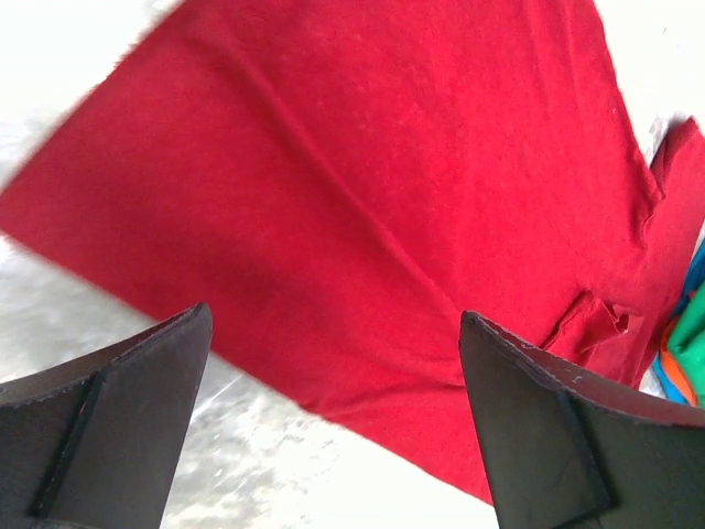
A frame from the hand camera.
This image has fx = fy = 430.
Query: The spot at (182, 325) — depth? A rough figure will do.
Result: 13 centimetres.
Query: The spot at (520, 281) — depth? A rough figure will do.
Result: 37 centimetres.
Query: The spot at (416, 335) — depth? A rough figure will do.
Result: 32 centimetres.
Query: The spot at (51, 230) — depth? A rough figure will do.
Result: 18 centimetres.
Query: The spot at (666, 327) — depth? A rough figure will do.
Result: 54 centimetres.
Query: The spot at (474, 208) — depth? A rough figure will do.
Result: 31 centimetres.
